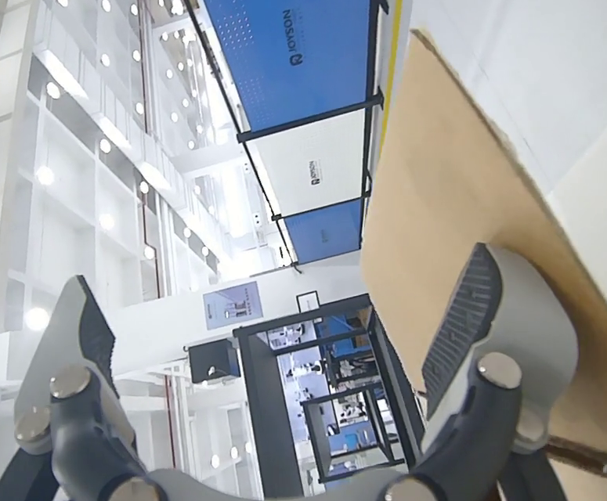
proximity winner the surface at (68,365) vs the surface at (566,210)	The surface at (68,365)
the surface at (75,445) camera distance	6.6 cm
depth at the surface at (164,484)	5.9 cm
depth at the surface at (510,330)	7.8 cm
